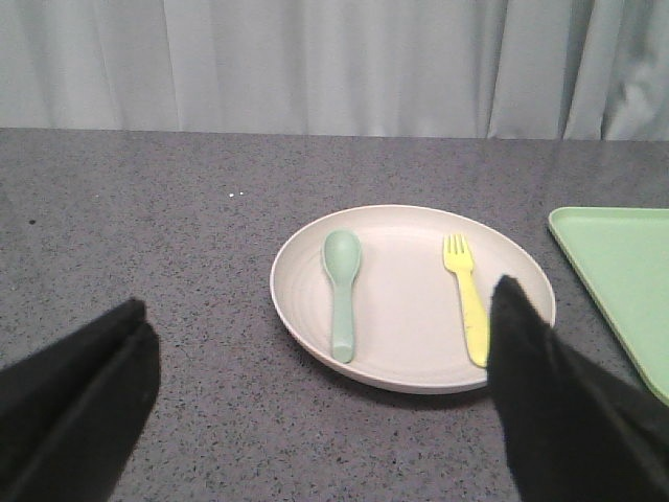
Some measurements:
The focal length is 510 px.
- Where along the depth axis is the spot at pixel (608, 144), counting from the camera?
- 0.737 metres.
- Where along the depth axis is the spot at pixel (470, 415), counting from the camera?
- 0.344 metres.
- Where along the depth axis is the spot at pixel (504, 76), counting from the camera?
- 0.701 metres.
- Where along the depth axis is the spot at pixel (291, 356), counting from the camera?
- 0.385 metres.
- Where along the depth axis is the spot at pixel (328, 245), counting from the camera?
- 0.471 metres.
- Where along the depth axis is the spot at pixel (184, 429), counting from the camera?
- 0.329 metres.
